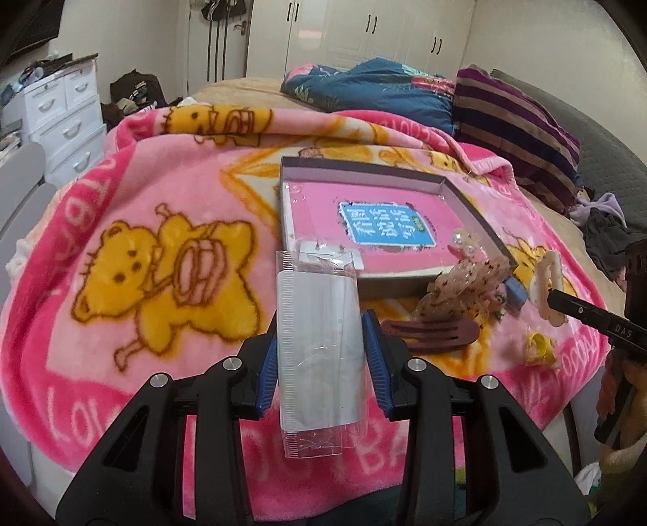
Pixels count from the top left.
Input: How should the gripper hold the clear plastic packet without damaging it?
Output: Squeeze it gently by its sides, because the thin plastic wrapper could crumple or tear.
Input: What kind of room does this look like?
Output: It looks like a bedroom, with a bed, a chest of drawers and white cupboards.
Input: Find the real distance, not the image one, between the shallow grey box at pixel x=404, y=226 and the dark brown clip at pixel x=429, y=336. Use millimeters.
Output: 167 mm
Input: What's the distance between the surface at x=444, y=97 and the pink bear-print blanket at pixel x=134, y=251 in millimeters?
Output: 874 mm
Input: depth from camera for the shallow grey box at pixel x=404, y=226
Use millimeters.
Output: 327 mm
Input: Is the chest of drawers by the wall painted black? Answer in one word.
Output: No
